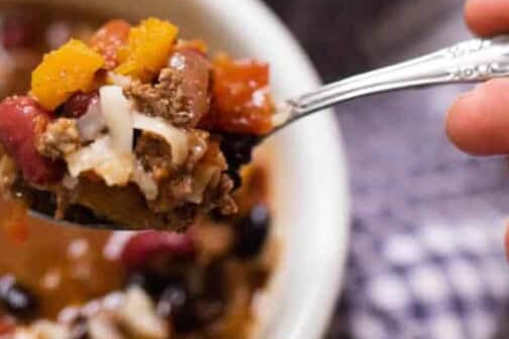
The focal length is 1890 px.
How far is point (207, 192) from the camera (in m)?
0.35
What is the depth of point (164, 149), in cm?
34.5
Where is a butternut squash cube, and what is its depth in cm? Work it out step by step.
Location: (65, 73)
Opposite edges: (35, 98), (94, 50)
Apparent size = √((94 − 35)² + (98 − 50)²) = 76 px
Real size ≈ 1.4 cm
Distance from the camera = focal length × real size / apparent size = 1890 × 1.4 / 76 = 34.8 cm
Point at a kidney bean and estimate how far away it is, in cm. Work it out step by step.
Location: (23, 136)
Opposite edges: (8, 97), (44, 183)
Apparent size = √((44 − 8)² + (183 − 97)²) = 93 px
Real size ≈ 1.7 cm
Distance from the camera = focal length × real size / apparent size = 1890 × 1.7 / 93 = 34.5 cm
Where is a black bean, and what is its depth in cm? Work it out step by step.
Location: (252, 232)
Opposite edges: (242, 257), (264, 205)
Apparent size = √((264 − 242)² + (257 − 205)²) = 56 px
Real size ≈ 1.2 cm
Distance from the camera = focal length × real size / apparent size = 1890 × 1.2 / 56 = 40.5 cm
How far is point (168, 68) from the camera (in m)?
0.35
